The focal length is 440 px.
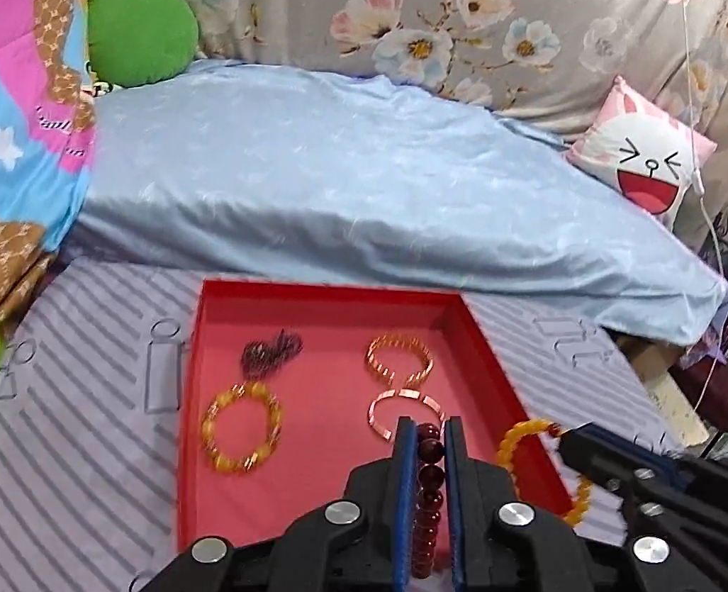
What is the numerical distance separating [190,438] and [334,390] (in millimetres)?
127

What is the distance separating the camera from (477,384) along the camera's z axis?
359 mm

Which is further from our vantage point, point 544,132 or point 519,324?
point 544,132

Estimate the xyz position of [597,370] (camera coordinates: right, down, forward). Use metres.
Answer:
(0.256, 0.082, 0.428)

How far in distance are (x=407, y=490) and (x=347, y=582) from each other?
0.086 ft

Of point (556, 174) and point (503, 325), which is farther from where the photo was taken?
point (556, 174)

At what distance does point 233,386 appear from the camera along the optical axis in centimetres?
32.4

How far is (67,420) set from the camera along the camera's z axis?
260 mm

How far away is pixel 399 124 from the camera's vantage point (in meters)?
0.921

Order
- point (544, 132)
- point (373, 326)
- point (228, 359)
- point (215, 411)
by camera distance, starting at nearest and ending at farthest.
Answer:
1. point (215, 411)
2. point (228, 359)
3. point (373, 326)
4. point (544, 132)

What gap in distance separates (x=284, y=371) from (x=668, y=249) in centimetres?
85.2

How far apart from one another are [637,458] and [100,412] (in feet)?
1.104

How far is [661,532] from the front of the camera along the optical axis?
0.093 m

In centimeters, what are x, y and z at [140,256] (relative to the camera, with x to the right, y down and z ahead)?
(-27.8, -5.0, 48.7)

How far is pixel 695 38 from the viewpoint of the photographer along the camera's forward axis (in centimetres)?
84.0

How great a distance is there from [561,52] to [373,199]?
0.933m

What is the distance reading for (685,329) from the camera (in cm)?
61.4

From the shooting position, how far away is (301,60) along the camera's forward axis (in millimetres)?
1078

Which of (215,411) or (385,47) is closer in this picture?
(215,411)

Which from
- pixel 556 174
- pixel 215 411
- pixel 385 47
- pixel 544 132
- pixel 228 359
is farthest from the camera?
pixel 544 132

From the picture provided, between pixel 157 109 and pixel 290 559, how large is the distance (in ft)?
2.758

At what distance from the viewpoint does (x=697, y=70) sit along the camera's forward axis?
887 mm

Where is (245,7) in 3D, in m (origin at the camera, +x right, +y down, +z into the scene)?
(-0.340, -0.754, 0.938)
